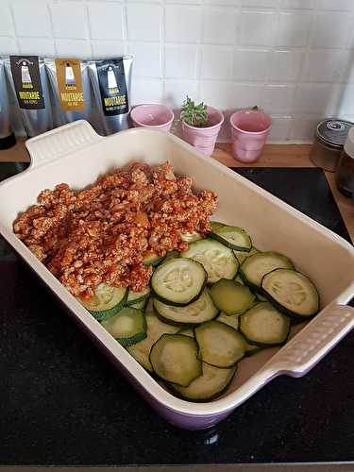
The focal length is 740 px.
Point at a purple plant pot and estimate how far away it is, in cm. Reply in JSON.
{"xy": [204, 132], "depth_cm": 92.0}
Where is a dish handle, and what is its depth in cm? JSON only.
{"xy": [60, 142], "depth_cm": 84.8}
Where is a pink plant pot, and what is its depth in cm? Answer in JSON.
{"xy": [249, 134], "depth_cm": 92.0}
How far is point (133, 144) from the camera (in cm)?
88.5
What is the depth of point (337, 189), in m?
0.927
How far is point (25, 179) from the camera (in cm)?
81.2
